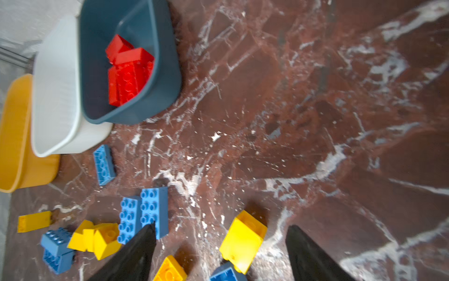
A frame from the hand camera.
Were both items moved onto the same ray from the camera without changing their distances, which would be the occluded one, the yellow lego at (244,239) or the yellow brick at (77,244)?
The yellow brick.
To line the yellow lego at (244,239) up horizontally with the yellow brick at (77,244) in the image, which way should it not slide, right or left?
Right.
Two claims: the yellow brick at (77,244) is to the left of the yellow lego at (244,239), or the yellow brick at (77,244) is to the right of the yellow lego at (244,239), from the camera's view. Which direction appears in the false claim: left or right?
Right.
